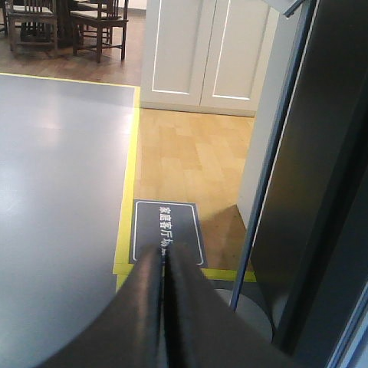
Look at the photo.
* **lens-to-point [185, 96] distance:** 3.06 m
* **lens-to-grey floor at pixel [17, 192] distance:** 1.77 m
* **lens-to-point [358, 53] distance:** 0.85 m
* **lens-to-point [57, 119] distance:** 2.58 m
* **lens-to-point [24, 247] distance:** 1.46 m
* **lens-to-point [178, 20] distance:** 2.80 m
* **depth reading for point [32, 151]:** 2.13 m
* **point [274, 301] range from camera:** 1.25 m
